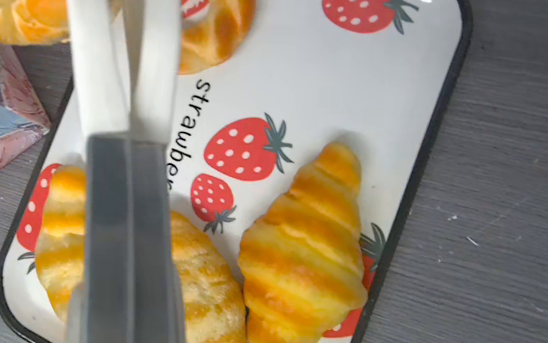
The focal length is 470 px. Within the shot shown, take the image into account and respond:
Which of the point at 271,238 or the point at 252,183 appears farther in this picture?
the point at 252,183

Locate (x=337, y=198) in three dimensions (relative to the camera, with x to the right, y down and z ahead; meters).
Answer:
(0.037, 0.016, 0.331)

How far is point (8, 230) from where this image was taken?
35.7 centimetres

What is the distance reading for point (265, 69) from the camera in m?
0.38

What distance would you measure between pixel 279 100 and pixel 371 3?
3.75 inches

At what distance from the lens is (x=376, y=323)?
361 millimetres

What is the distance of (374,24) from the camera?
380 mm

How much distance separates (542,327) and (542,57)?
0.542 feet

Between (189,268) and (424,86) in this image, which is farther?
(424,86)

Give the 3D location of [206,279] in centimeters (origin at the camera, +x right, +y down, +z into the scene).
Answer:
(-4.7, 6.8, 32.0)

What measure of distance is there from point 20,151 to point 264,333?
0.23 metres

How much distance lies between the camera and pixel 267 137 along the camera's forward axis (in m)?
0.37

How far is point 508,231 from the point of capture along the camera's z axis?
36.9 centimetres

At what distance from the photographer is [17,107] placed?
1.018 feet

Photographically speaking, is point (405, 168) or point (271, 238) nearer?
point (271, 238)

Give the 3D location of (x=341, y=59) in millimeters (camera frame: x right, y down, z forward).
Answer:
(46, -79, 377)

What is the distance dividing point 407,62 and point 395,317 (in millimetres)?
167

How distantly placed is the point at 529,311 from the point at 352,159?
140 millimetres

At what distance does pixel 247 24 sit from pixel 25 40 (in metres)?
0.26

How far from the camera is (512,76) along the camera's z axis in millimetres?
379

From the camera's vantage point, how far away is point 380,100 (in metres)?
0.37
